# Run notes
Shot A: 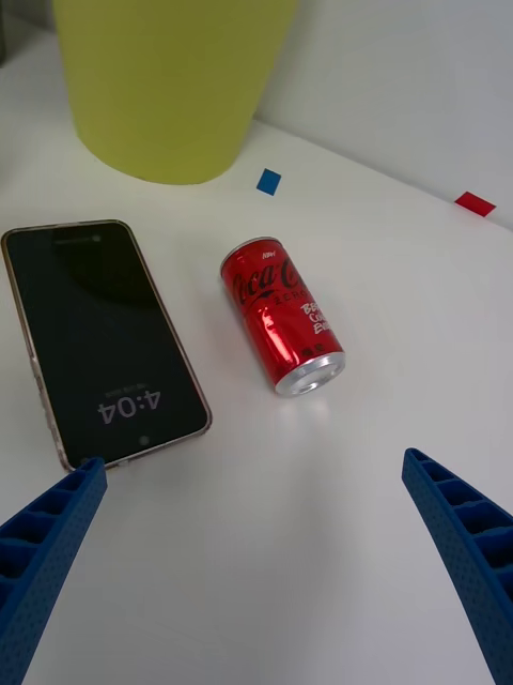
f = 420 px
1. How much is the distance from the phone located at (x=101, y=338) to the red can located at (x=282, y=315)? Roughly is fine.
0.11 m
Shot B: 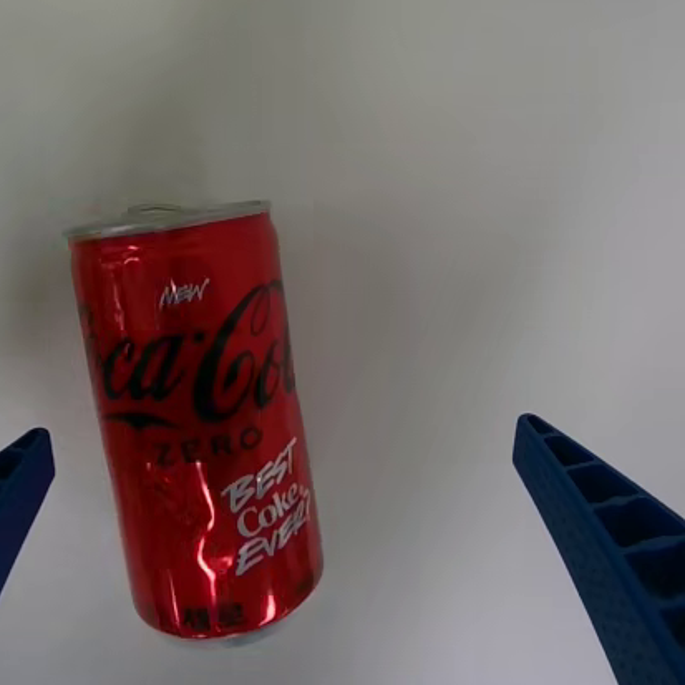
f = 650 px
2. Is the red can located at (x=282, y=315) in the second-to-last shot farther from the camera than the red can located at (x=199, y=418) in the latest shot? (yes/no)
yes
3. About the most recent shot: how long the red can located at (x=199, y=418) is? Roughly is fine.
0.11 m
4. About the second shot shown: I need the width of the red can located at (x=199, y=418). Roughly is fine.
0.05 m
